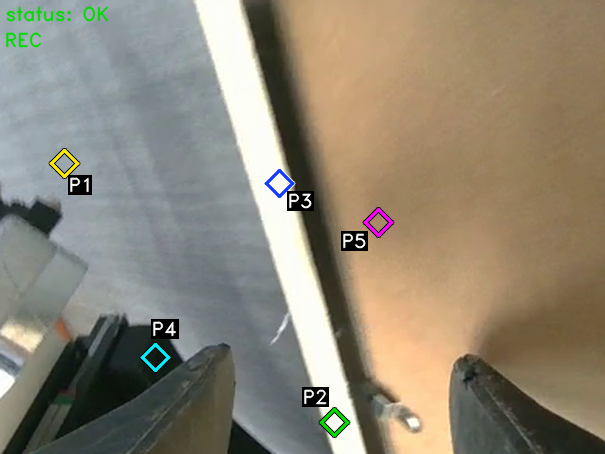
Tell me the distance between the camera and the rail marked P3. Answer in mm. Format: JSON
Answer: {"estimate_mm": 165}
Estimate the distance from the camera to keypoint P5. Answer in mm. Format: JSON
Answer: {"estimate_mm": 157}
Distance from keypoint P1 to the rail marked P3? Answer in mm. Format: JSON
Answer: {"estimate_mm": 171}
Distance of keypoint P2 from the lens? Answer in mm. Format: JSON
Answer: {"estimate_mm": 196}
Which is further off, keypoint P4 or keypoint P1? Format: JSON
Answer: {"estimate": "keypoint P1"}
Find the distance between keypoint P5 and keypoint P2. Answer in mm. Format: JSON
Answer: {"estimate_mm": 71}
